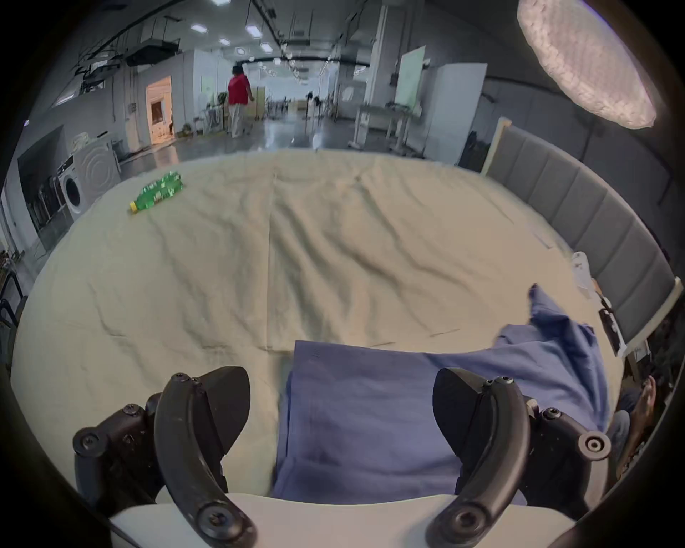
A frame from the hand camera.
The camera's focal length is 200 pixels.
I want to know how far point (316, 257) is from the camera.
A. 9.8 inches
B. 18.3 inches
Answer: A
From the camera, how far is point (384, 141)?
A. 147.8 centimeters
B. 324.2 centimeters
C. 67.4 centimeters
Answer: B
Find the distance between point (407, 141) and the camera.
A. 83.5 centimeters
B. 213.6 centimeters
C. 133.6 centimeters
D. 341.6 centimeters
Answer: D
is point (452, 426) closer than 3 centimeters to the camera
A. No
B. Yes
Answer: A
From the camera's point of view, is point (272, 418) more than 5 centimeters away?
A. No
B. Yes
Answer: B
